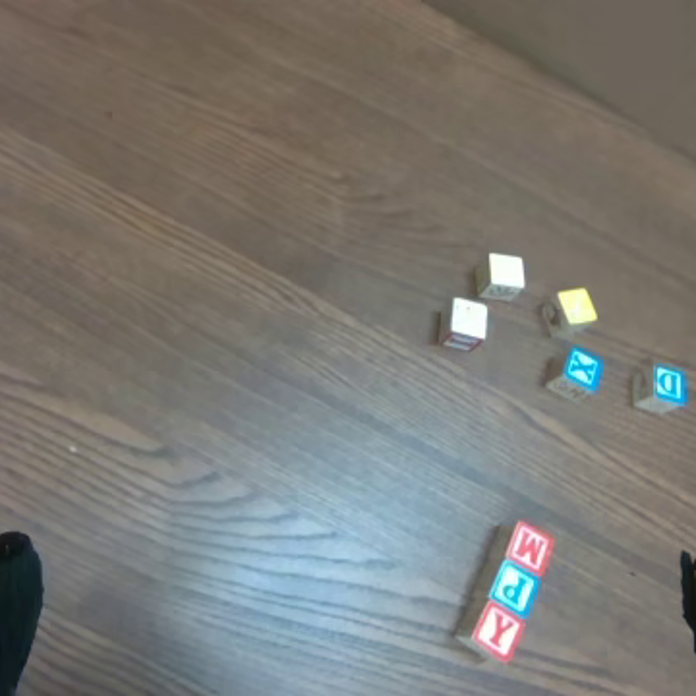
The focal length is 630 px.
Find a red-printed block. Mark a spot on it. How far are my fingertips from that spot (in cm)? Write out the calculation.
Where the fingertips would meet: pixel (355, 571), depth ≈ 9.5 cm
Red-printed block: pixel (499, 627), depth ≈ 42.1 cm
Ahead = object depth - fingertip depth = 42.1 - 9.5 = 32.6 cm
Right of the fingertips ≈ 9.3 cm
Down from the fingertips ≈ 15.3 cm
Distance = √(ahead² + right² + down²) = √(32.6² + 9.3² + 15.3²) = 37.2 cm
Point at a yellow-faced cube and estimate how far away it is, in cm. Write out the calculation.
Position in the image: (567, 310)
Edge pixels: (545, 324), (590, 301)
Size in pixels = √((590 - 545)² + (324 - 301)²) = 51 px
True size ≈ 4.2 cm
Distance from the camera = focal length · true size / size in pixels = 630 · 4.2 / 51 = 51.9 cm
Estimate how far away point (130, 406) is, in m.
0.440
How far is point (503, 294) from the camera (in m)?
0.536
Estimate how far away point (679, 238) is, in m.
0.634
